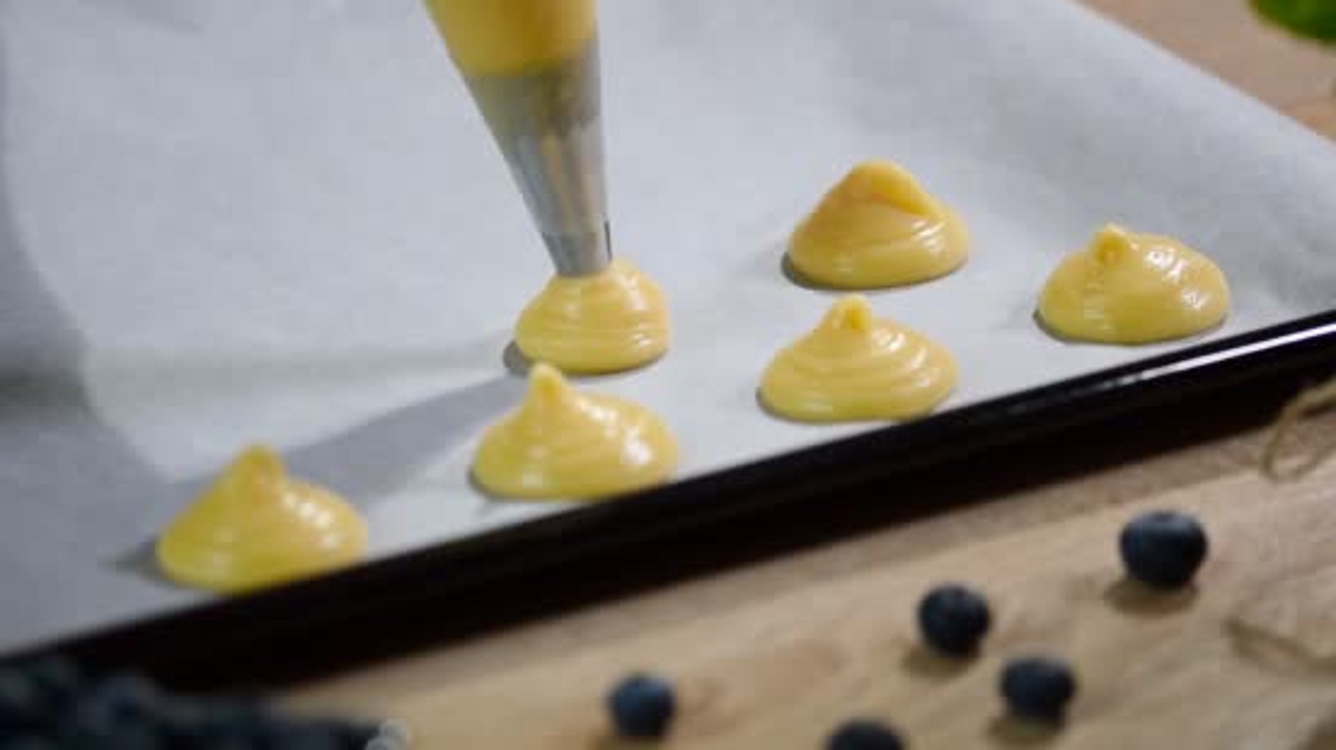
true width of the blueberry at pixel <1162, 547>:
0.014 meters
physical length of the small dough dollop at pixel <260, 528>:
0.036 meters
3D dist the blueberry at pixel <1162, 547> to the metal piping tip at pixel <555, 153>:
0.171 meters
